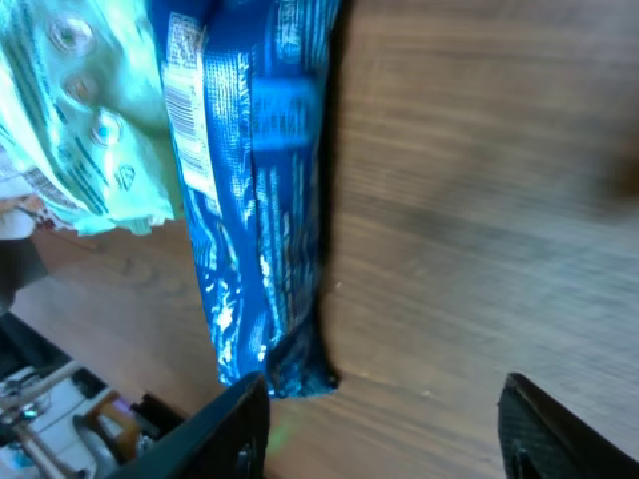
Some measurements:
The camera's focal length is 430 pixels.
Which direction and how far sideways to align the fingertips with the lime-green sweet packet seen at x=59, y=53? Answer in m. 0.105 to the left
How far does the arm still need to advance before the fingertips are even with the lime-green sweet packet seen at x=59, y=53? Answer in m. 0.078
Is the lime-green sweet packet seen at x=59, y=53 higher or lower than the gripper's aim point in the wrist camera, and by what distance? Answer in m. 0.068 up
